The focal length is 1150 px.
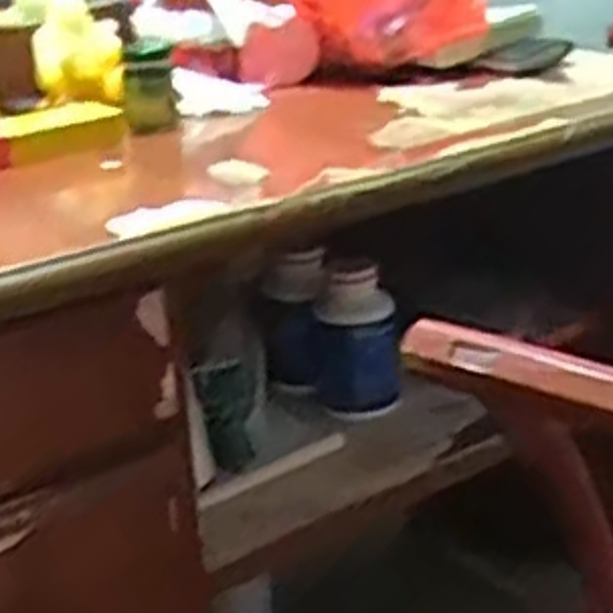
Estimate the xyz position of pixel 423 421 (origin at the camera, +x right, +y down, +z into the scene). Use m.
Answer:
(0.100, 0.098, 0.967)

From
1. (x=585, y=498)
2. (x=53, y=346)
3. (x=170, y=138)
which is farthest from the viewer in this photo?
(x=170, y=138)

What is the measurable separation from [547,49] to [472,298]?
253mm

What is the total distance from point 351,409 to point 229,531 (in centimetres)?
16.1

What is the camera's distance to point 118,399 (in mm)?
719

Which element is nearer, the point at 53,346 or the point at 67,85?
the point at 53,346

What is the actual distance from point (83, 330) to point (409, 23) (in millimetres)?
459

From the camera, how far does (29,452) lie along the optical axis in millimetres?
696

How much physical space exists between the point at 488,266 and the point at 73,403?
51.7 cm

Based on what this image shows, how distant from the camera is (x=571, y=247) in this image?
1.06m

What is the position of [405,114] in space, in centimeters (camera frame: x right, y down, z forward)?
(8.0, -15.5, 92.9)

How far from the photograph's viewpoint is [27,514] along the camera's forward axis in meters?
0.70

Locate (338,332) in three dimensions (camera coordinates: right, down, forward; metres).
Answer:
(0.029, 0.023, 1.007)

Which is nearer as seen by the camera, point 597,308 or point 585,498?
point 585,498

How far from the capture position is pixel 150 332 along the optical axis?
27.89 inches

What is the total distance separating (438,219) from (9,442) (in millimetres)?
530

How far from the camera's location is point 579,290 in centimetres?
108.8

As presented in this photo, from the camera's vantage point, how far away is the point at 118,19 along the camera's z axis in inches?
39.64

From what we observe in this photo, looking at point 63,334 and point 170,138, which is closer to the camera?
point 63,334

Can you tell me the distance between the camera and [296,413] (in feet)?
3.38

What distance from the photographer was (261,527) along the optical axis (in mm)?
1019

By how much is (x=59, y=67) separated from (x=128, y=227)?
1.030 feet

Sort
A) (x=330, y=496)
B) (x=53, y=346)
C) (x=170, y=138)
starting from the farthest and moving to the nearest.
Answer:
(x=330, y=496) > (x=170, y=138) > (x=53, y=346)
